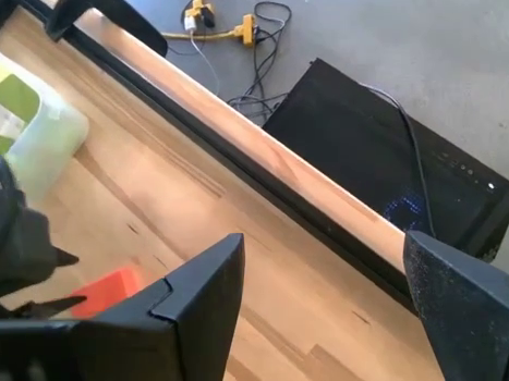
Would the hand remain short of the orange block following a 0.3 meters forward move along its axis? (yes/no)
No

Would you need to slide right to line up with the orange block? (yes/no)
No

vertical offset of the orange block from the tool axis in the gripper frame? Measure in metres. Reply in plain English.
Looking through the wrist camera, the vertical separation between the gripper's forward line and the orange block is 0.153 meters down.

